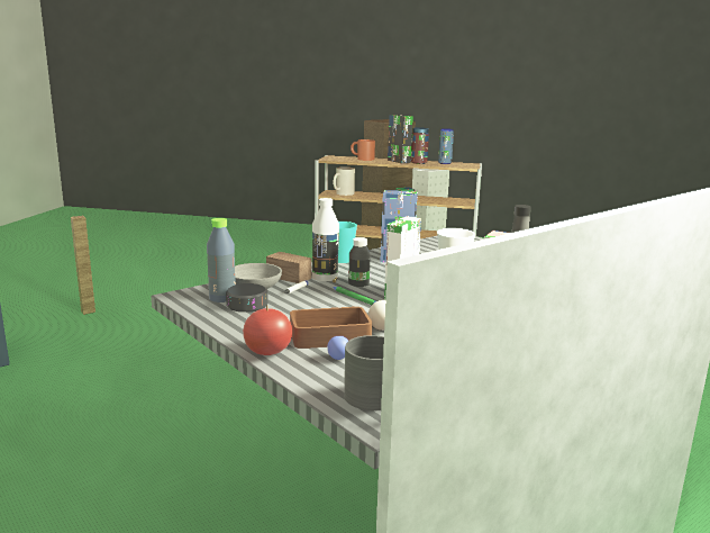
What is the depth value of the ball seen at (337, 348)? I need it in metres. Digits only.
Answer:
1.06
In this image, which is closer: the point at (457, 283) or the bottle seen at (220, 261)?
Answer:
point at (457, 283)
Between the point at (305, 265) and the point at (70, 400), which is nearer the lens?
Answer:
point at (305, 265)
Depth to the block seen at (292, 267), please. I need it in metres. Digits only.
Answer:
1.45
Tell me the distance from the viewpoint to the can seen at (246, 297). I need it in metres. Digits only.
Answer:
1.27
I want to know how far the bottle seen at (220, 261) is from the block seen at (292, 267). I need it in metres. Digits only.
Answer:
0.20
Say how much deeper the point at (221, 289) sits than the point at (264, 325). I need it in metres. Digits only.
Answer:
0.27
